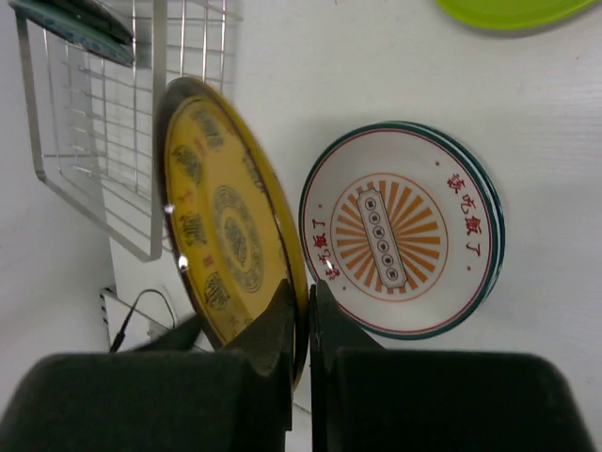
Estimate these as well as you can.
Is the point at (499, 86) more than 44 cm from where the picture was taken?
A: No
B: Yes
A
Tell me how far it is between the point at (180, 34) and the point at (254, 298).
A: 42.8 cm
B: 25.9 cm
C: 70.7 cm
A
Let me know the depth of the point at (236, 303).
A: 32.6 cm
B: 20.6 cm
B
Next, the distance between the point at (269, 330) and the point at (236, 303).
A: 12.0 cm
B: 24.8 cm
A
Who is nearer to the camera, the point at (442, 111) or the point at (254, 298)?
A: the point at (442, 111)
B: the point at (254, 298)
B
Depth to the point at (269, 330), please.
A: 9.2 cm
B: 12.9 cm
C: 18.2 cm
D: 25.6 cm
A
How far are the point at (540, 240) and the point at (499, 86) from each other?
A: 30.8 cm
B: 11.0 cm
C: 6.5 cm
D: 18.4 cm
B
Which one is deeper in the image, the point at (540, 240) or the point at (180, 34)?
A: the point at (180, 34)
B: the point at (540, 240)
A
